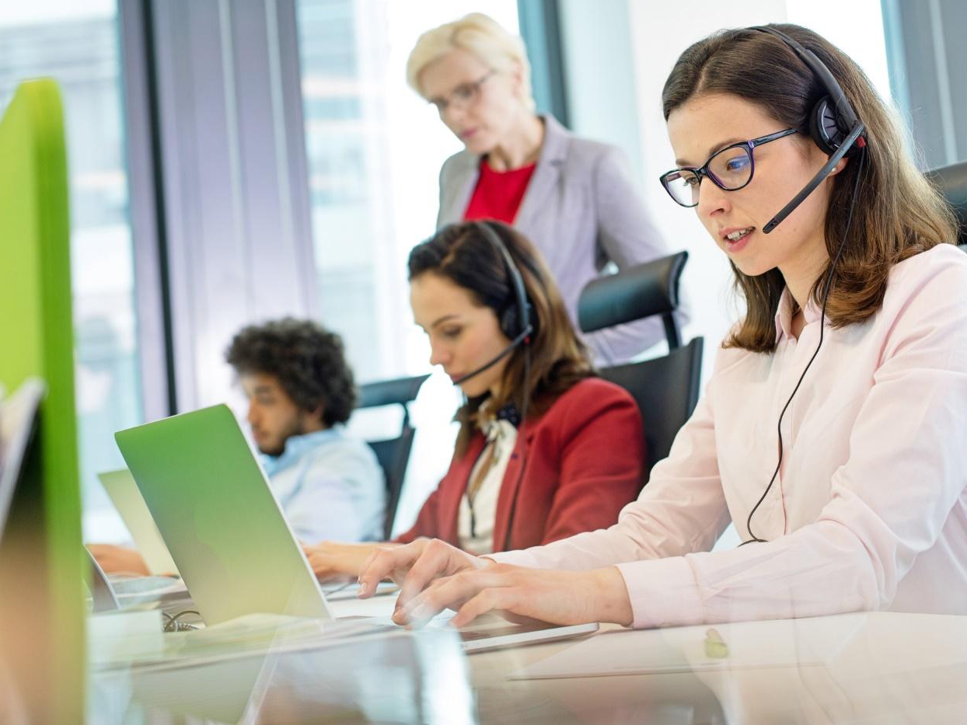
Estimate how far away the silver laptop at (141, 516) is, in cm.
155.9
